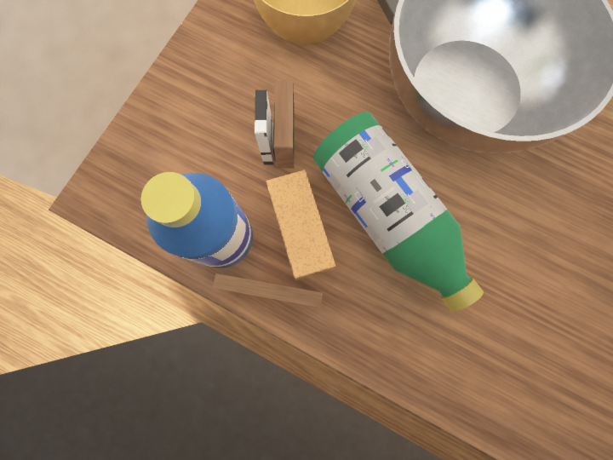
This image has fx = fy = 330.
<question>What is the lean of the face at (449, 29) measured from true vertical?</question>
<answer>50 degrees</answer>
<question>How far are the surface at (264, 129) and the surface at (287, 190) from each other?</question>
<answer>2 inches</answer>
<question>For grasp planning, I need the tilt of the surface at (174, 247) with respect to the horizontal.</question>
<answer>57 degrees</answer>
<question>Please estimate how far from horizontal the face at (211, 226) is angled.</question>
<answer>57 degrees</answer>
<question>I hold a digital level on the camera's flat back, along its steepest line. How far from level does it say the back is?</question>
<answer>11 degrees</answer>
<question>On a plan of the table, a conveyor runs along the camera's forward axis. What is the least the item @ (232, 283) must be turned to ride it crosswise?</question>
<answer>10 degrees</answer>
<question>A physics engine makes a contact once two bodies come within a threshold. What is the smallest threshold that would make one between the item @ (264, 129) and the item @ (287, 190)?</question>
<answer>1 inch</answer>
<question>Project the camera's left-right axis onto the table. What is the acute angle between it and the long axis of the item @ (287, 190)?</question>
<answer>73 degrees</answer>
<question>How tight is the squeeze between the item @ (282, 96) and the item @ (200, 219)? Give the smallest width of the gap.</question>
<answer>2 inches</answer>
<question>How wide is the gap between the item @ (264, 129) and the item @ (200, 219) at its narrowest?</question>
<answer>2 inches</answer>
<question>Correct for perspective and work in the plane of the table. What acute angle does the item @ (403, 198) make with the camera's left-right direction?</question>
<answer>55 degrees</answer>
